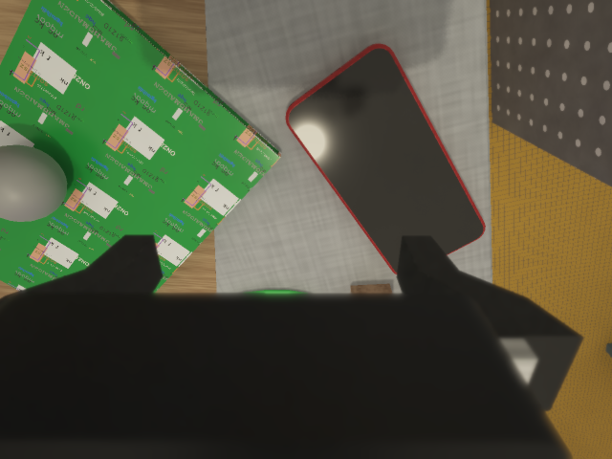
- viewer distance to the book at (x=106, y=145): 8.6 inches
- real distance the book at (x=106, y=145) to the ball at (x=18, y=183): 1.9 inches
- depth reading for the phone at (x=384, y=156): 8.7 inches
- camera range to the ball at (x=18, y=183): 7.5 inches
- the surface at (x=147, y=142) depth from viewpoint: 8.6 inches
